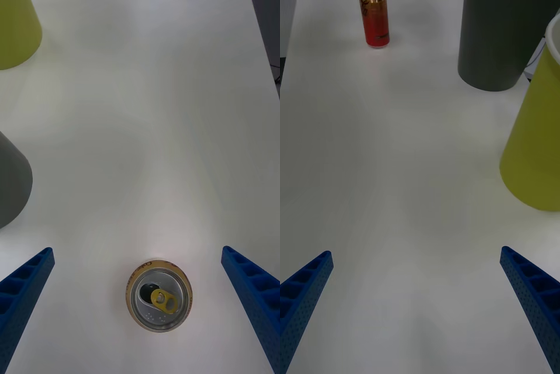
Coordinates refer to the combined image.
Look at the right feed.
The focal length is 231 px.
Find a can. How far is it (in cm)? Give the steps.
Pixel: (377, 23)
Edge pixels: (363, 24), (387, 22)
Apparent span = sqrt((387 - 363)**2 + (24 - 22)**2) = 24 px
Real span ~ 6.2 cm
Depth = focal length * real span / apparent span = 231 * 6.2 / 24 = 59.7 cm
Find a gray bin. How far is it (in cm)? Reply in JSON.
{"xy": [495, 47], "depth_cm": 45.4}
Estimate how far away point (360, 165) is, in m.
0.415
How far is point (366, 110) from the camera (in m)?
0.487
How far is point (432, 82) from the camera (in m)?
0.552
